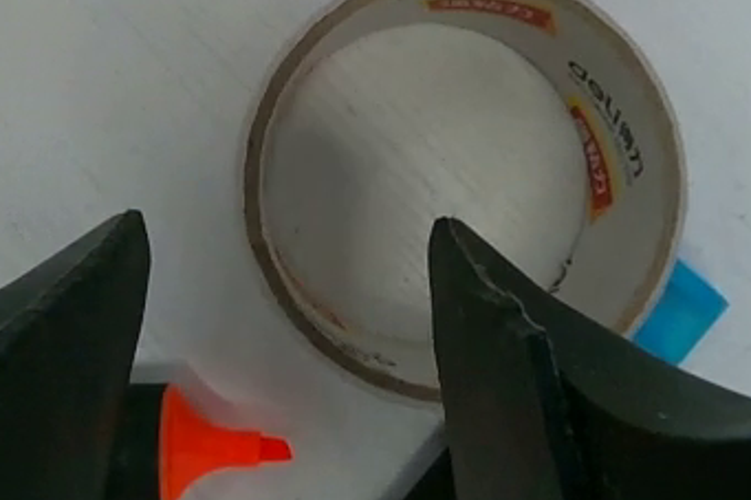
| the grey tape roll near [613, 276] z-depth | 173 mm. |
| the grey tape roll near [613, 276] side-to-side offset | Right by 65 mm. |
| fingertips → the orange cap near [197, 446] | 65 mm. |
